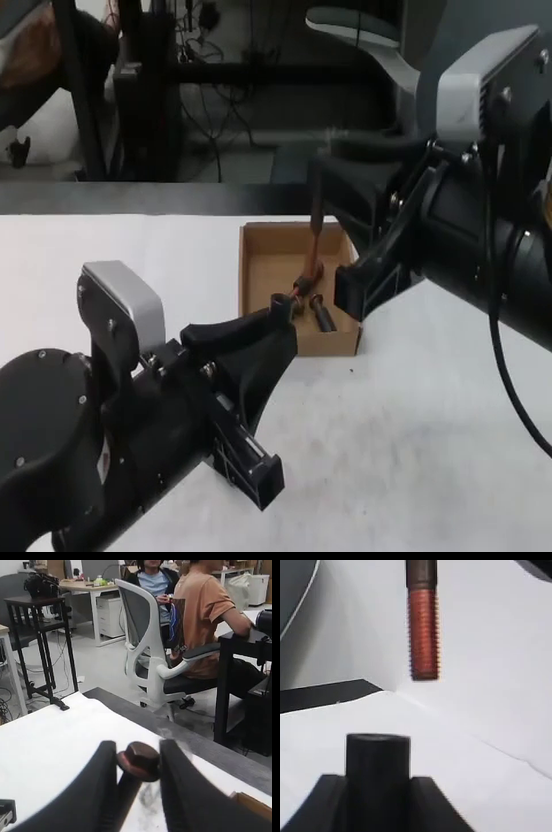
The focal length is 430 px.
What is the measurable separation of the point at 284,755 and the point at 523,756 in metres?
0.378

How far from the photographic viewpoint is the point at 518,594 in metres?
0.666

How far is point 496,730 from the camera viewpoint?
72.8cm

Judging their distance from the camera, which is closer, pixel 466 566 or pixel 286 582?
pixel 466 566

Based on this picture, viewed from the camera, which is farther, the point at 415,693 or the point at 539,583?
the point at 415,693

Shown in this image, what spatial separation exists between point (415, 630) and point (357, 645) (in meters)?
0.756

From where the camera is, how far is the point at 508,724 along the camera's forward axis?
71.4 cm

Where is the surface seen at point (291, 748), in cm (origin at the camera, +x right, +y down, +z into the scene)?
(-15.5, 6.6, 53.0)

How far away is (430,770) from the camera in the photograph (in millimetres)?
588

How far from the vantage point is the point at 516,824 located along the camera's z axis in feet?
1.742

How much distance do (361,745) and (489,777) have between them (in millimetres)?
531

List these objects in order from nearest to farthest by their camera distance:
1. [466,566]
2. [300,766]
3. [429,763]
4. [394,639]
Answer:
1. [300,766]
2. [429,763]
3. [466,566]
4. [394,639]

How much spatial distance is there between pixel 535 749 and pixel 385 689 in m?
0.297

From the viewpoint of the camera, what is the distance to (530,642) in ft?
2.197

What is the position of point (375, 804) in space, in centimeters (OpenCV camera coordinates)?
(-1.0, 2.7, 10.8)

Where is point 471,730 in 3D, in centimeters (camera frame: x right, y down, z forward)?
(9.2, 5.9, 74.9)

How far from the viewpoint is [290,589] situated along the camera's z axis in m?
0.818

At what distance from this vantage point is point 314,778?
48.6cm

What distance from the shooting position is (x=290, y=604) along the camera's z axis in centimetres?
81.1

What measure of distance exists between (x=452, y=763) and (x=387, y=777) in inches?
20.69

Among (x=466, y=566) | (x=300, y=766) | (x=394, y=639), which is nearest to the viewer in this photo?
(x=300, y=766)

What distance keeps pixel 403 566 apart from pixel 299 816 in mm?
739

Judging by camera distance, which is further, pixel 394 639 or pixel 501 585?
pixel 394 639
